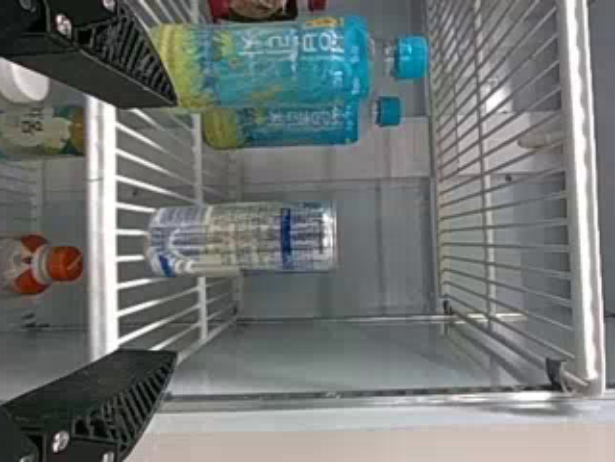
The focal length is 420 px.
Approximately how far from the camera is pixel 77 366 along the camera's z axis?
38.2 centimetres

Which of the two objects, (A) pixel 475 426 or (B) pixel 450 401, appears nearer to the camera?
(A) pixel 475 426

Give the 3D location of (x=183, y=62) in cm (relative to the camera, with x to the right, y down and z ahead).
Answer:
(-8.7, -11.8, 29.6)

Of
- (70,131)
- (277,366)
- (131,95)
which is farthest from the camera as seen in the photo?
(70,131)

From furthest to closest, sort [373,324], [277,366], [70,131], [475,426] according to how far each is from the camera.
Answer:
[373,324] → [70,131] → [277,366] → [475,426]

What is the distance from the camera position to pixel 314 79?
0.973ft

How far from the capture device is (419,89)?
58.3 cm

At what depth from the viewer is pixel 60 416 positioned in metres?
0.114

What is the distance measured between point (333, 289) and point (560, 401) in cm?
35.2

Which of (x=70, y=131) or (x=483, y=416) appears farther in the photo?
(x=70, y=131)

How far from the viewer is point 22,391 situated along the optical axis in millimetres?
322

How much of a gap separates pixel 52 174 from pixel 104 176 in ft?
1.415

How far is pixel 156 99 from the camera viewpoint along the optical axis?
0.175m

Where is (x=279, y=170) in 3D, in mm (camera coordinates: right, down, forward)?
(-38, -85, 585)

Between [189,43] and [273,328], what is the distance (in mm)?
345

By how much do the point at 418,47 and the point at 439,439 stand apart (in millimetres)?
259

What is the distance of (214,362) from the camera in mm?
376

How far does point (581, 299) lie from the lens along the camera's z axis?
23.0cm

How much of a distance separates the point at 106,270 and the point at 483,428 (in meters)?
0.231

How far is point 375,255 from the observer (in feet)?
1.911

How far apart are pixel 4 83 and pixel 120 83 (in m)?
0.241

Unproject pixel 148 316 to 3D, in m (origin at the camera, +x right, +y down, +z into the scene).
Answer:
(-0.212, 0.115, 0.571)
